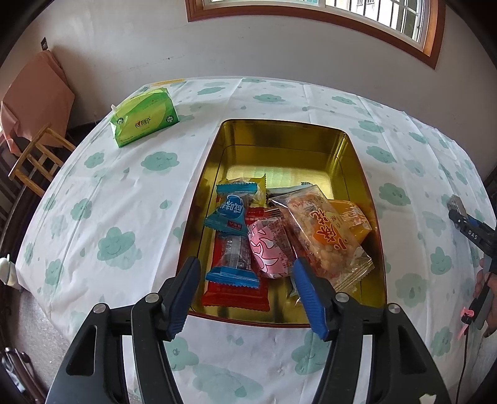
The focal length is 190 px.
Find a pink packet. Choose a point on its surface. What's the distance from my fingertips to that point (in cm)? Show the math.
Where the fingertips would meet: pixel (246, 261), depth ≈ 13.1 cm
Pink packet: pixel (268, 249), depth ≈ 14.8 cm
Ahead = object depth - fingertip depth = 14.8 - 13.1 = 1.7 cm
Right of the fingertips ≈ 1.7 cm
Down from the fingertips ≈ -0.5 cm
Distance = √(ahead² + right² + down²) = √(1.7² + 1.7² + (-0.5)²) = 2.5 cm
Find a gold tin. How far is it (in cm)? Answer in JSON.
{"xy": [280, 133], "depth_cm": 24.8}
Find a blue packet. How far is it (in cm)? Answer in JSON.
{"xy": [231, 211], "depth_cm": 17.7}
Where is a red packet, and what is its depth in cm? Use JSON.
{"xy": [236, 297], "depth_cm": 16.1}
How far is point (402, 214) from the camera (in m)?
0.211
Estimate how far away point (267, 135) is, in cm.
25.4
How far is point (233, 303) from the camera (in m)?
0.160
